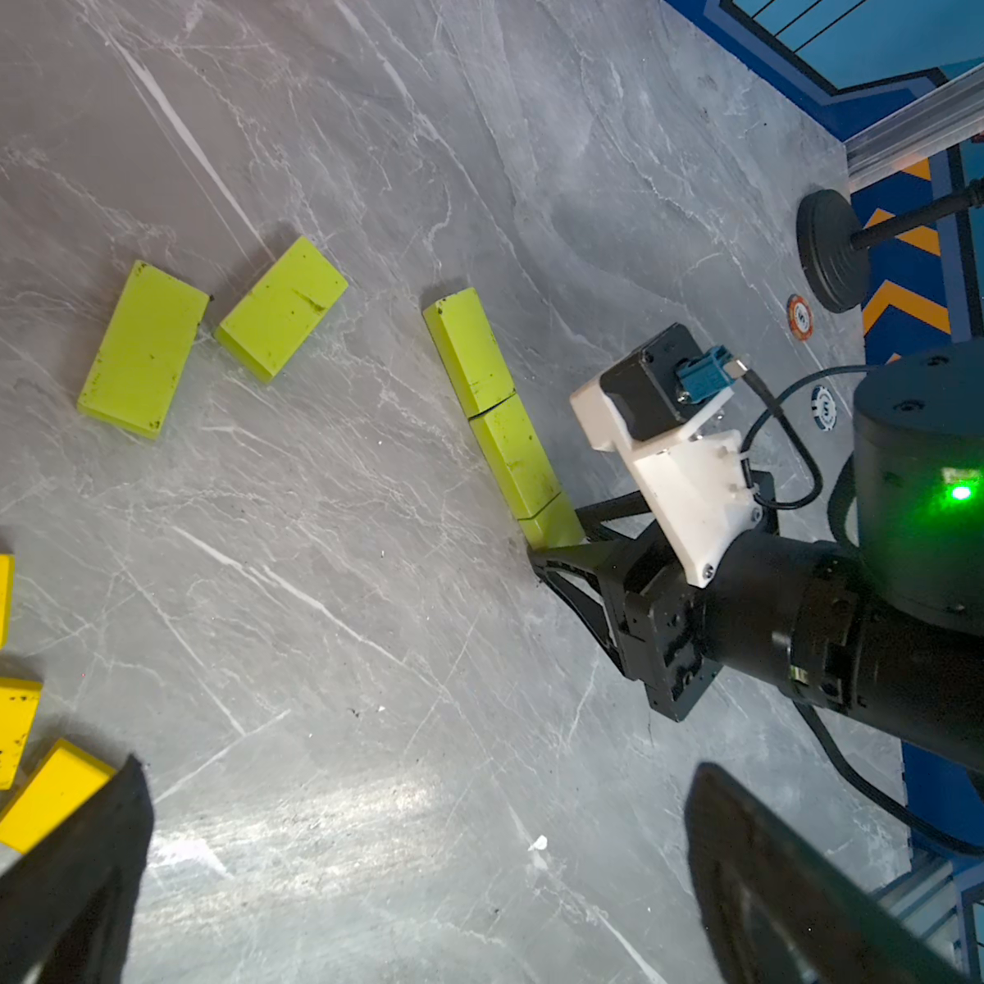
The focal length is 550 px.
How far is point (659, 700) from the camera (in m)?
0.25
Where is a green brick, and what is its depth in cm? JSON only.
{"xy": [553, 527], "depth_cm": 31.4}
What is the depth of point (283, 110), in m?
0.27
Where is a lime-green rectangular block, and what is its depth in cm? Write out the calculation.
Position in the image: (460, 325)
Opposite edges: (447, 297), (492, 406)
Size in the image = √((492 - 447)² + (406 - 297)²) = 118 px
True size ≈ 6.0 cm
Depth = focal length × true size / size in the image = 550 × 6.0 / 118 = 28.0 cm
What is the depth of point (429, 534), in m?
0.29
